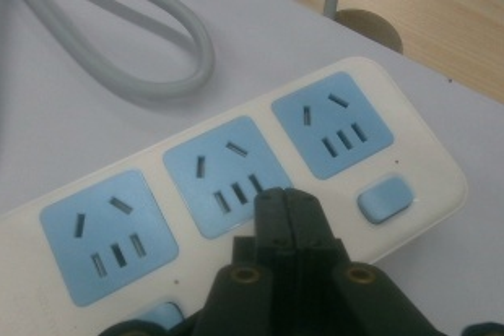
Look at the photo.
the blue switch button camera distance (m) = 0.12
